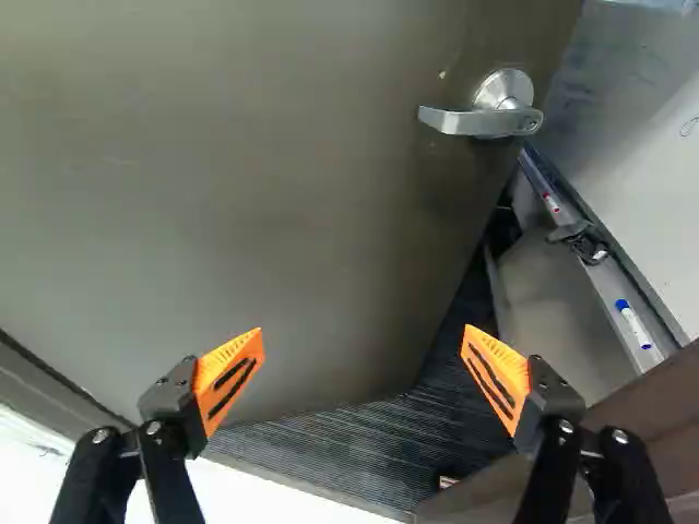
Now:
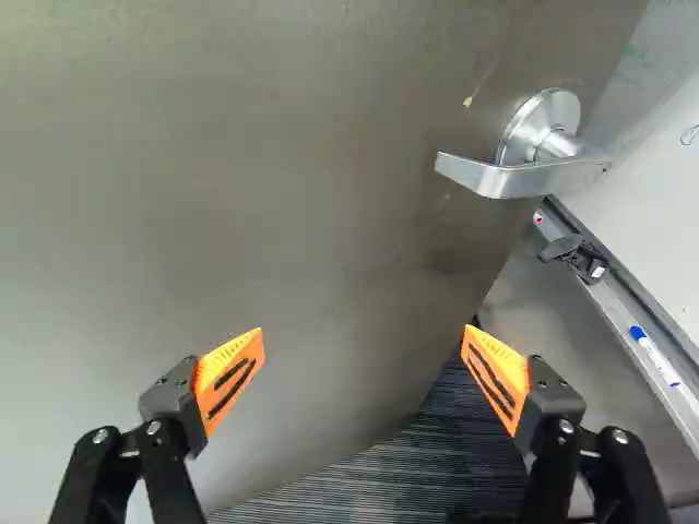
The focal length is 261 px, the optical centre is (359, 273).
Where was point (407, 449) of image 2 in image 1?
[407, 410]
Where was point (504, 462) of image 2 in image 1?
[497, 438]
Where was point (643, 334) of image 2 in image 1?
[628, 305]
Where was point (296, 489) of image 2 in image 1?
[306, 422]
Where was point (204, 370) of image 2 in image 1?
on the gripper
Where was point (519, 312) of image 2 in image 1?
[532, 306]
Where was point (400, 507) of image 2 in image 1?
[393, 454]
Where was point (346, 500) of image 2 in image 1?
[347, 438]
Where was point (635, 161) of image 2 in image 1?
[643, 157]
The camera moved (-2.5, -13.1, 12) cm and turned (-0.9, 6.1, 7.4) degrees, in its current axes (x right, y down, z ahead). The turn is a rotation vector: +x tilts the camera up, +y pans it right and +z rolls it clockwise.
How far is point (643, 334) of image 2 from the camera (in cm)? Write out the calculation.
Match in image 1: (628, 305)
Lens distortion: too large to triangulate
Depth by eye ≈ 46.6 cm
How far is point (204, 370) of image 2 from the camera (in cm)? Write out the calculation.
Match in image 1: it moves with the camera, so can't triangulate
Depth by eye ≈ 13.1 cm
